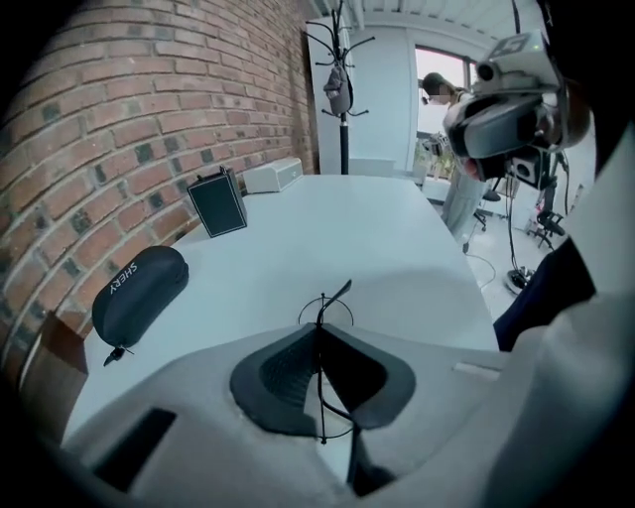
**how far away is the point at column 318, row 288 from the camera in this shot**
About 176 mm

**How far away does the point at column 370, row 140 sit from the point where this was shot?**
About 1055 mm

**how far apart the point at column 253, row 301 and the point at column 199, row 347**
About 81 mm

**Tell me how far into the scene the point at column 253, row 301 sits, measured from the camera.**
About 167 mm

